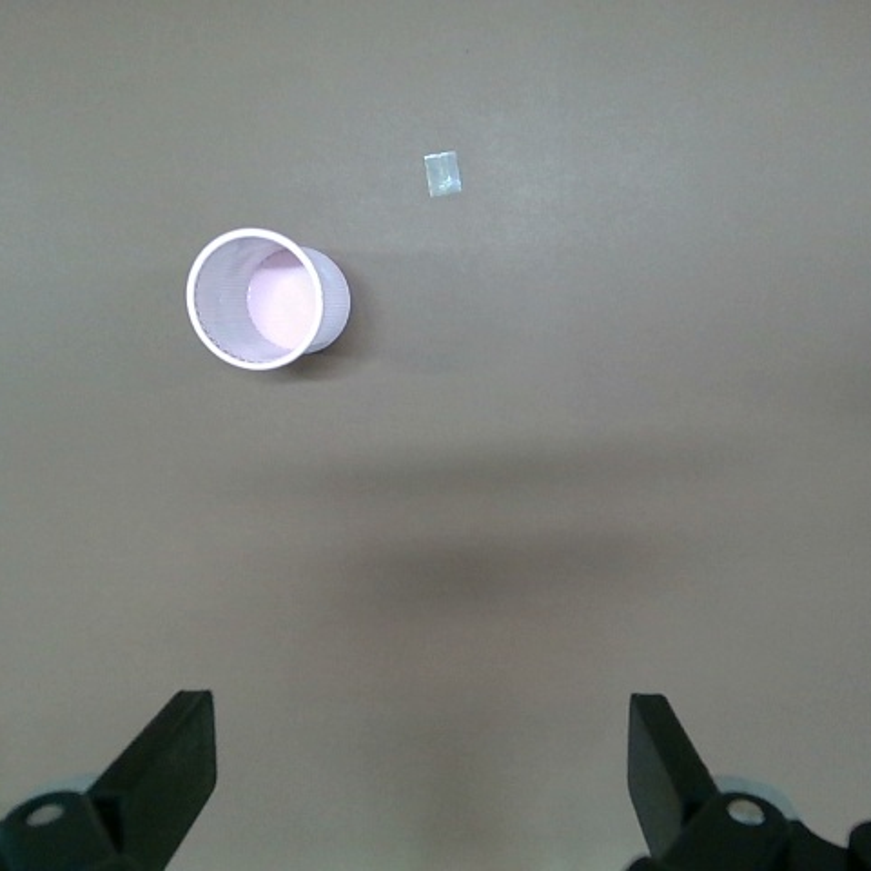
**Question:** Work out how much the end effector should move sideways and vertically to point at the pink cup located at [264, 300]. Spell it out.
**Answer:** six inches left, five inches up

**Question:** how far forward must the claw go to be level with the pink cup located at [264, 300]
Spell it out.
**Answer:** fifteen inches

